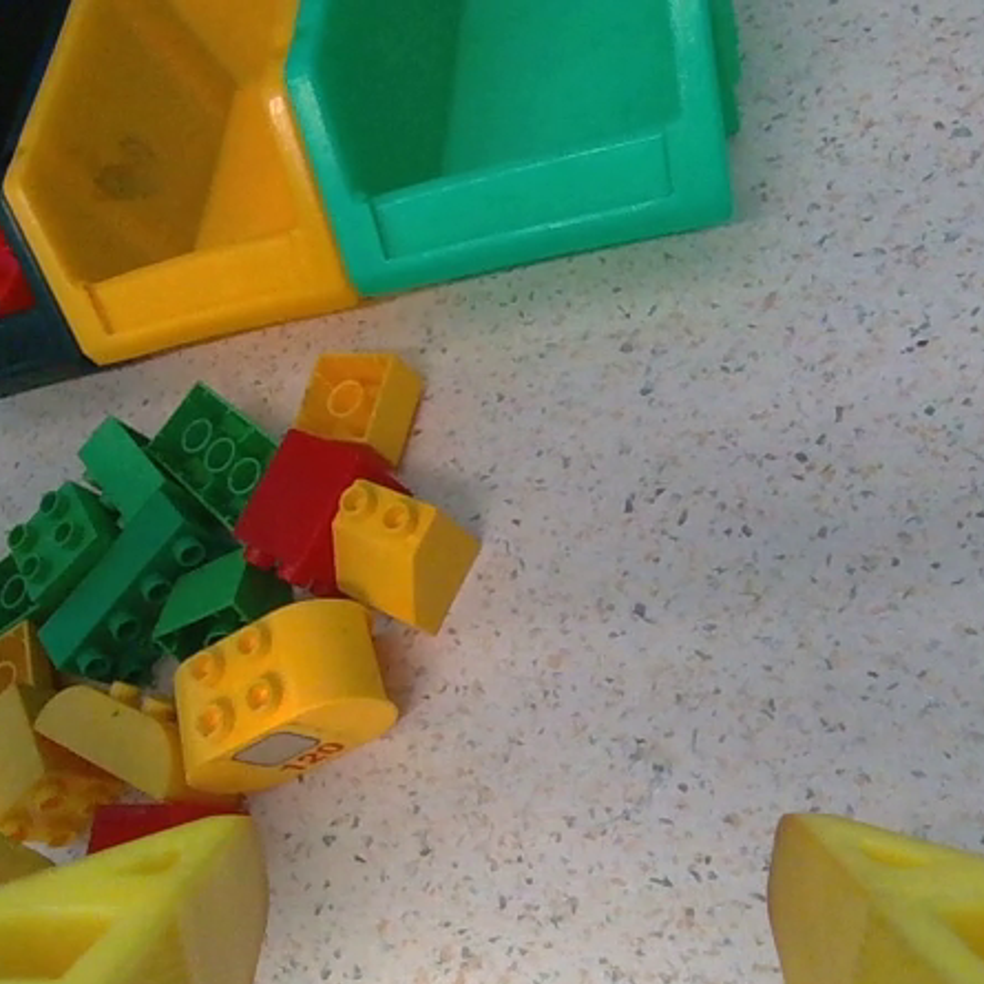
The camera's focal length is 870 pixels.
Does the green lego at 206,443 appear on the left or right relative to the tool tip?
left
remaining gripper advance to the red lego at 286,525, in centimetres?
16.4
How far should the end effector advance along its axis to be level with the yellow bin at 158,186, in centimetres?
31.5
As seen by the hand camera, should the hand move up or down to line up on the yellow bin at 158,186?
up
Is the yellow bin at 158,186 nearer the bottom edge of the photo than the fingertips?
no
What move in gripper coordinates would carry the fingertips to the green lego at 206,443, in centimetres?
left: 10.4; down: 3.0; forward: 21.3
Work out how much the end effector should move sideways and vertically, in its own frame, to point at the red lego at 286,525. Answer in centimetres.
left: 6.6; down: 3.8
